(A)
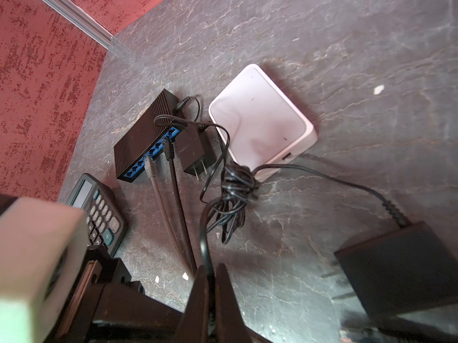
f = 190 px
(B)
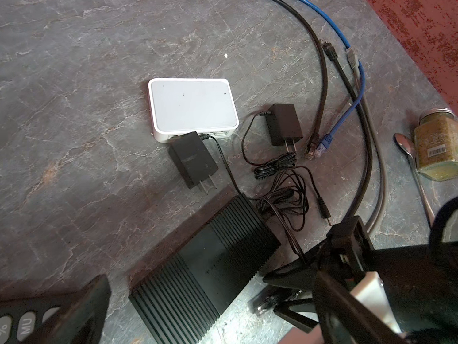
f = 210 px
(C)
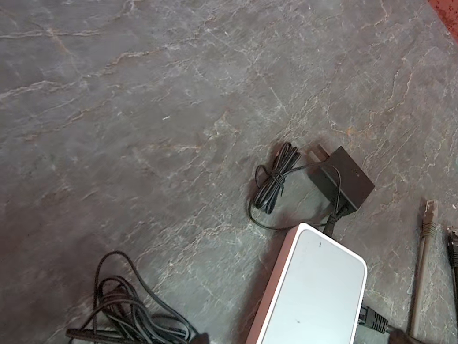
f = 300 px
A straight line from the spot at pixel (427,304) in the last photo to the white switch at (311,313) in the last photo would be 14 centimeters long.
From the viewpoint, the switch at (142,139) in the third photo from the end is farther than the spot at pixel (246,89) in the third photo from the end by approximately 8 centimeters.
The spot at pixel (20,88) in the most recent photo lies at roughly 24 centimeters from the camera.
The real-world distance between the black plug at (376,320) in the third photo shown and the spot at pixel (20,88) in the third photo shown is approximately 31 centimeters.
